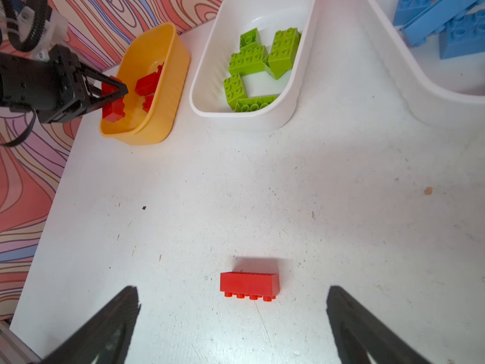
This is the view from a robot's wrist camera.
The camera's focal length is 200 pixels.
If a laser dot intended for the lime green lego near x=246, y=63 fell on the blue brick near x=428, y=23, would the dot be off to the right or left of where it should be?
right

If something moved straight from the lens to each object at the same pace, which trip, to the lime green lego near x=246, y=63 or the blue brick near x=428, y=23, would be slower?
the lime green lego

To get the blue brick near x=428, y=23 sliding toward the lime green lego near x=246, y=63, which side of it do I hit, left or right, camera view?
right

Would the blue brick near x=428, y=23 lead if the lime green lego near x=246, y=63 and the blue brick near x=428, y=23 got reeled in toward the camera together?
yes

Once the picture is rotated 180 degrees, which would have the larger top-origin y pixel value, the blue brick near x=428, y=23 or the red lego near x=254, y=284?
the blue brick

